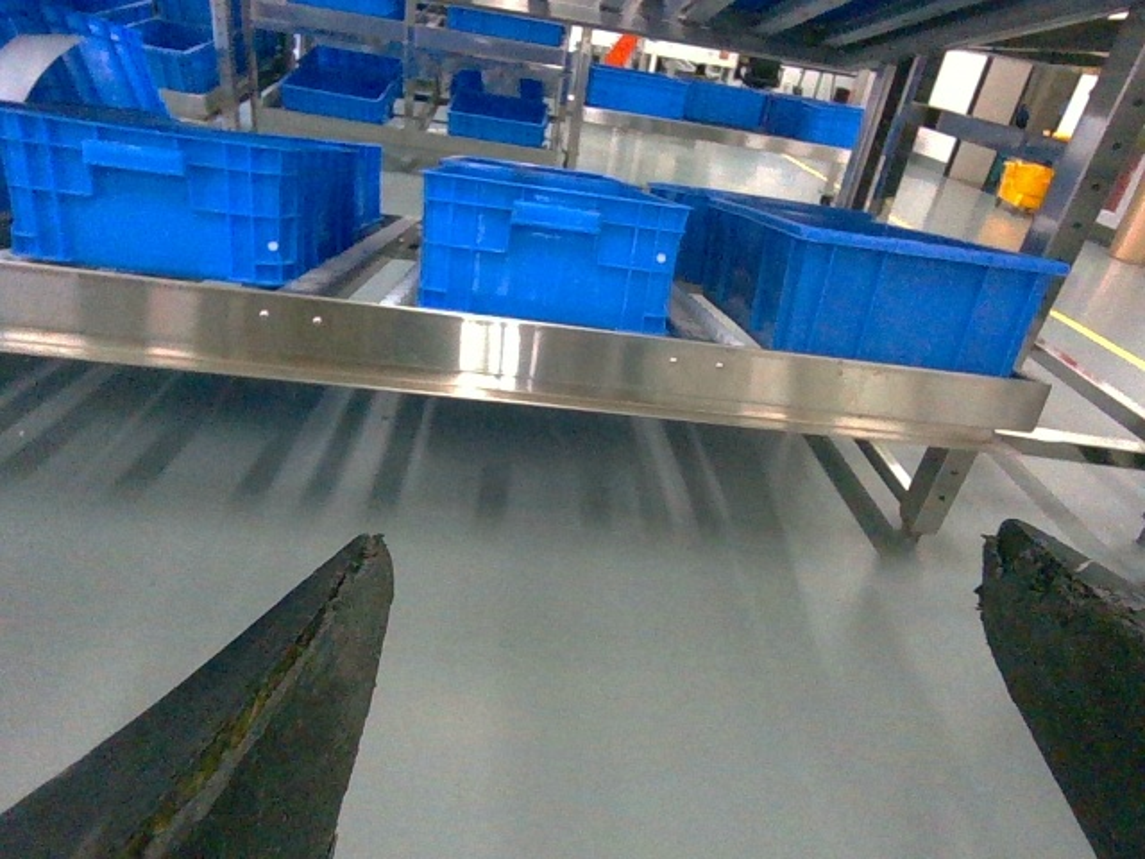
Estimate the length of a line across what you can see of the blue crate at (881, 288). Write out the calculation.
Real size ≈ 45.6 cm
Opposite edges: (720, 268), (1036, 309)
Size in pixels = sqrt((1036 - 720)^2 + (309 - 268)^2) = 319 px
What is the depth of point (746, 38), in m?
1.610
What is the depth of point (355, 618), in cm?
8.0
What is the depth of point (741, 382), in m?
0.877
